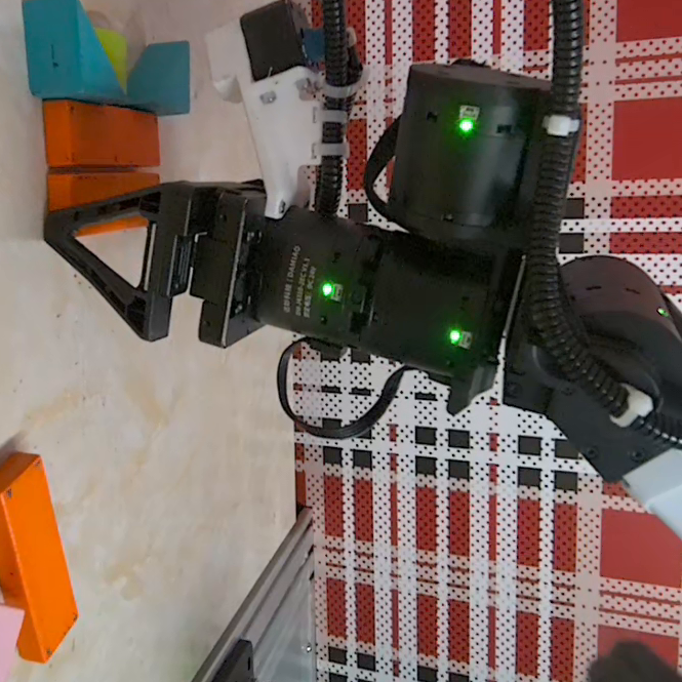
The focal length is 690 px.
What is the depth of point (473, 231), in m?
0.28
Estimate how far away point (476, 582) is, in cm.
70.9
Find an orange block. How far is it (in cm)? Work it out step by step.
Pixel: (15, 508)
Endpoints: (4, 461), (52, 652)
Span in pixels = √((52 − 4)² + (652 − 461)²) = 197 px
True span ≈ 9.1 cm
Distance from the camera = focal length × true span ÷ span in pixels = 690 × 9.1 ÷ 197 = 31.9 cm
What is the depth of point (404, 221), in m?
0.29
